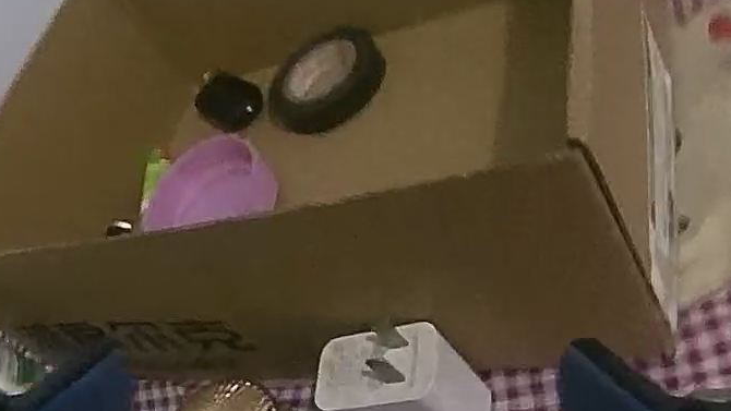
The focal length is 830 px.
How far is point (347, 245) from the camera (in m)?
0.229
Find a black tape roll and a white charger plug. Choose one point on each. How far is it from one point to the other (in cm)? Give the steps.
Black tape roll: at (326, 79), depth: about 43.7 cm
White charger plug: at (403, 395), depth: about 24.1 cm
Gap in the image plane: about 11.8 cm
Depth gap = 43.7 - 24.1 = 19.6 cm
Total distance = sqrt(gap in the image plane^2 + depth gap^2) = sqrt(11.8^2 + 19.6^2) = 22.9 cm
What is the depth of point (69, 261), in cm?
27.8
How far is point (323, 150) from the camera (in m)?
0.405
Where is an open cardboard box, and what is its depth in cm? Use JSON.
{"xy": [310, 275], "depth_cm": 24.7}
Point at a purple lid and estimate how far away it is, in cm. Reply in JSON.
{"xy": [211, 182], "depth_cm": 41.7}
